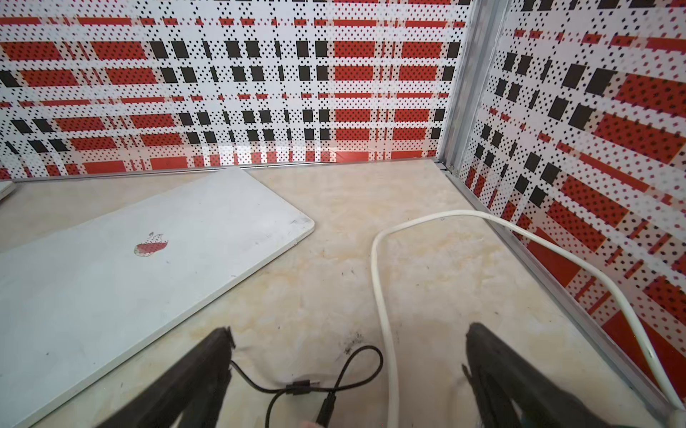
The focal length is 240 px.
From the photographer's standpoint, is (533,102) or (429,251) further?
(533,102)

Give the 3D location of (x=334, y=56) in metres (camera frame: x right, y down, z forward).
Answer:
(-0.018, -0.244, 0.408)

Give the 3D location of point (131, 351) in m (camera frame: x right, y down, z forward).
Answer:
(-0.166, 0.102, 0.186)

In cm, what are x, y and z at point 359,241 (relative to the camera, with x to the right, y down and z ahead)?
(1.9, 3.6, 29.5)

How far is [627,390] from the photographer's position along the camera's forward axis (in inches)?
7.04

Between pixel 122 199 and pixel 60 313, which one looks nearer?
pixel 60 313

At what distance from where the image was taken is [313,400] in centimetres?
17.3

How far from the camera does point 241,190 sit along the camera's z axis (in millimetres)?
350

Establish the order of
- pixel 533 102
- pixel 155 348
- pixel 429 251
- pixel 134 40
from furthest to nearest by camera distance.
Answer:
1. pixel 134 40
2. pixel 533 102
3. pixel 429 251
4. pixel 155 348

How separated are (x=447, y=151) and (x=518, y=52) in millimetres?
183

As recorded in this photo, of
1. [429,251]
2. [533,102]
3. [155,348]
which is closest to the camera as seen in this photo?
[155,348]

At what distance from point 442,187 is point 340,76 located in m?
0.253

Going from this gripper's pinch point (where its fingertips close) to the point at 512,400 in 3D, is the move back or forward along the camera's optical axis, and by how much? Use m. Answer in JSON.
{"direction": "back", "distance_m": 0.021}

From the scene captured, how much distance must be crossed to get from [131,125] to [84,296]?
341 millimetres

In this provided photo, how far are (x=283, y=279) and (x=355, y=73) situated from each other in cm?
35.0

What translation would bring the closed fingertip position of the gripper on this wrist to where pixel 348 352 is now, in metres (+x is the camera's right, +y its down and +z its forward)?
(0.002, 0.059, 0.103)

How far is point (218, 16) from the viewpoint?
361 millimetres

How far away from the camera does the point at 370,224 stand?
1.051 feet

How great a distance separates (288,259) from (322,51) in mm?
329

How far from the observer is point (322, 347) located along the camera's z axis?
20.0 centimetres

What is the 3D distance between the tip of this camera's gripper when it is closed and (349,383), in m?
0.111

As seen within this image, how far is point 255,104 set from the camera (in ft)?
1.438

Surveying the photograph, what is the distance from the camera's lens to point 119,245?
0.869ft

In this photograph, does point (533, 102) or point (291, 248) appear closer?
point (291, 248)

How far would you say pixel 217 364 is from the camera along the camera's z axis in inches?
3.55

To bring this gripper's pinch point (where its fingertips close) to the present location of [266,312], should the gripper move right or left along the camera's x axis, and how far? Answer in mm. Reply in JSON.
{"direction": "left", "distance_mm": 73}

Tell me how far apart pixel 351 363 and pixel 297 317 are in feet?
0.198
